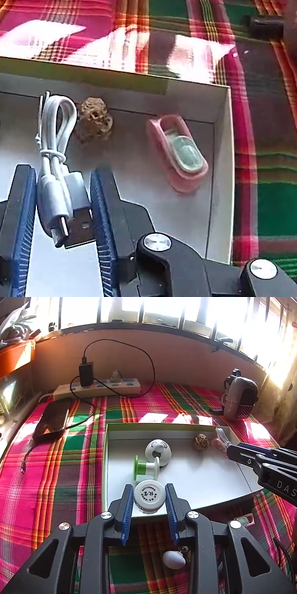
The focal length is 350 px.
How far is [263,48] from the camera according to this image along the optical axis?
0.282 meters

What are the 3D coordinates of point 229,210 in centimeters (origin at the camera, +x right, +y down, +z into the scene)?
(3.9, 3.0, 16.3)

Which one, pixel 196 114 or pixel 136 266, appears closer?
pixel 136 266

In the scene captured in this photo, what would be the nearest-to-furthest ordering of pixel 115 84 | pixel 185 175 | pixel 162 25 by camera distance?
pixel 185 175 < pixel 115 84 < pixel 162 25

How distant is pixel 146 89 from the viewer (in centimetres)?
20.7

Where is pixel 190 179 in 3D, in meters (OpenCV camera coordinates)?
(0.022, 0.016, 0.184)

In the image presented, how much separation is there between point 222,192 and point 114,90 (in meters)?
0.089

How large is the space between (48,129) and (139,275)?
7.2 cm

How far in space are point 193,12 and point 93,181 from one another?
239mm

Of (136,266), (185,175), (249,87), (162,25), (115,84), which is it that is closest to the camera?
(136,266)

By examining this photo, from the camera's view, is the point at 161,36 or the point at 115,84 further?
the point at 161,36

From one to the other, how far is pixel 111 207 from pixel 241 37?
24.0cm

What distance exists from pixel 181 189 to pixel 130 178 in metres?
0.030

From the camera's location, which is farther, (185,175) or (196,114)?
(196,114)

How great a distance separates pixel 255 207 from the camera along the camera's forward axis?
20.1 centimetres

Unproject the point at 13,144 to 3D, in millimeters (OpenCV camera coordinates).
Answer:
(-83, -1, 205)

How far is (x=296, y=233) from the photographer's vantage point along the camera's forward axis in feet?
0.635

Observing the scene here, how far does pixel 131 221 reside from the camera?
0.094 m

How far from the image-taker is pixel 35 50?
25.3cm

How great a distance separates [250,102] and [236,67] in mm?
34

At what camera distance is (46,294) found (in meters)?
0.161

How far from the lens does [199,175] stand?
0.602 ft

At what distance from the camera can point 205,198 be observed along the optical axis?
7.81 inches
